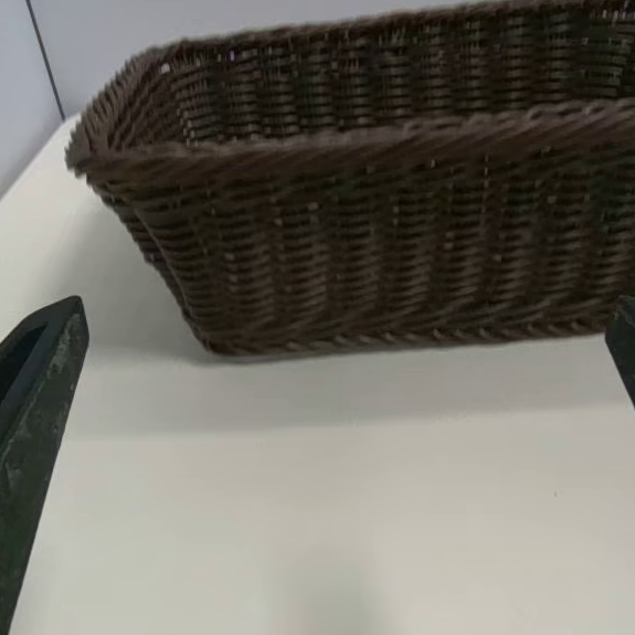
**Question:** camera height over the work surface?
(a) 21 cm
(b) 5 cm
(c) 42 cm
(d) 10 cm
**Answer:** a

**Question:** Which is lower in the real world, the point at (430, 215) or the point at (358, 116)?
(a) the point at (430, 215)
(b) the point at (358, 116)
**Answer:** b

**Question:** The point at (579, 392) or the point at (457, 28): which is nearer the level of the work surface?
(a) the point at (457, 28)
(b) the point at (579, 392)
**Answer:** b

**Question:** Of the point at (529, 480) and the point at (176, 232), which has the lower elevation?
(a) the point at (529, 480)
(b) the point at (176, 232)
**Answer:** a

